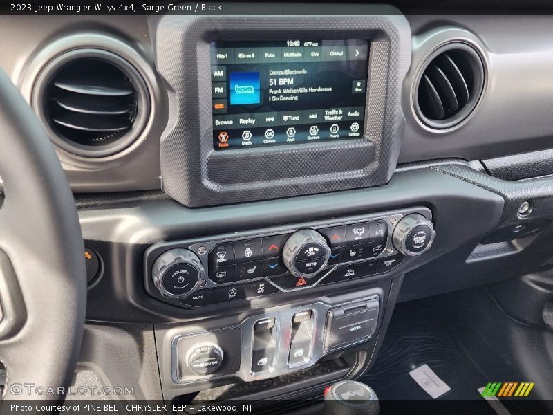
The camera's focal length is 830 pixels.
The camera sees the touchscreen infotainment display at a depth of 813 millimeters.
The camera sees the infotainment screen bezel at a depth of 822 millimeters.
The camera sees point (211, 308) at a depth of 858 millimeters.
The camera sees point (414, 201) at a depth of 902 millimeters.
The camera sees the climate control panel at a depth of 845 millimeters.
The camera sees point (9, 262) at a depth of 650 millimeters.
The camera is separated from point (278, 32) by 780 millimeters.
